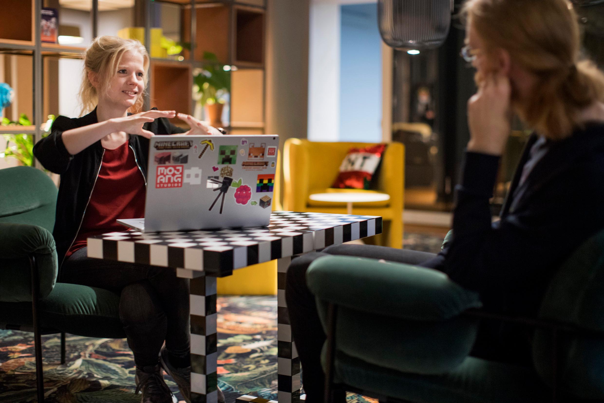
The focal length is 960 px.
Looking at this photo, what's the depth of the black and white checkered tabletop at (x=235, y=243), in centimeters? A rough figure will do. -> 273 centimeters.
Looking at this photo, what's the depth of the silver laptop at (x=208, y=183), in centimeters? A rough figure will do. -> 283 centimeters.
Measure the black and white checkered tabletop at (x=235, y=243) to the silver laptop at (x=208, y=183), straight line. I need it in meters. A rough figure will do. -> 0.22 meters.
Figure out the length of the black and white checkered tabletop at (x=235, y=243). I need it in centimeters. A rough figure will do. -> 84 centimeters.
